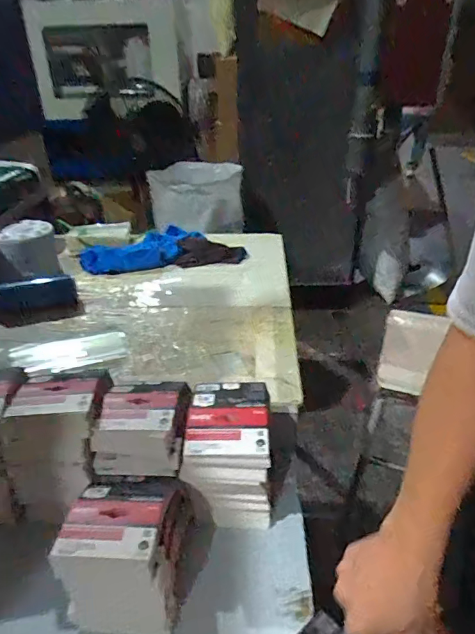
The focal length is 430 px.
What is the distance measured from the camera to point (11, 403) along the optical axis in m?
0.539

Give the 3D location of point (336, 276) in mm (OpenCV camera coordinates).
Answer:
(492, -199, 2164)

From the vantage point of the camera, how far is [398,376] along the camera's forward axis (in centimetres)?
108.5

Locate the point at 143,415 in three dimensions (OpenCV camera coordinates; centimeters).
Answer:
(-11.9, 12.5, 55.1)

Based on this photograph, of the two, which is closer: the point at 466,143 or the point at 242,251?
the point at 242,251

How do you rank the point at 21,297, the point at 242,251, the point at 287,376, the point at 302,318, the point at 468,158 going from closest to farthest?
the point at 287,376 → the point at 21,297 → the point at 242,251 → the point at 302,318 → the point at 468,158

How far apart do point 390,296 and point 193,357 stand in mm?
1798

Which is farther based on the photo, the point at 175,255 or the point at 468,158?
the point at 468,158

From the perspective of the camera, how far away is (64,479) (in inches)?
21.59

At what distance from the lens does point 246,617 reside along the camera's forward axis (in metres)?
0.480

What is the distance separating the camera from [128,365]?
75.3cm

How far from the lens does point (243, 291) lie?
1.001m

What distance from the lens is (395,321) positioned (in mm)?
1325

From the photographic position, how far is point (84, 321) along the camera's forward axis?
34.60 inches

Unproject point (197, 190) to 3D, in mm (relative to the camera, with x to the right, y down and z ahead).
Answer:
(-158, -500, 1719)

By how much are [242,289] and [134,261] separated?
28.8cm

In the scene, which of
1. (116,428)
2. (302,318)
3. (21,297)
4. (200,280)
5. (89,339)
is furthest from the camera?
(302,318)

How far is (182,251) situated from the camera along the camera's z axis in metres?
1.129

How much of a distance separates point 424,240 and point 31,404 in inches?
91.59

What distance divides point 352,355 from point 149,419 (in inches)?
64.82

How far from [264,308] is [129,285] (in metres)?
0.324

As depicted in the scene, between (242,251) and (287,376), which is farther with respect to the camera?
(242,251)

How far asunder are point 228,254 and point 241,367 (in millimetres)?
484
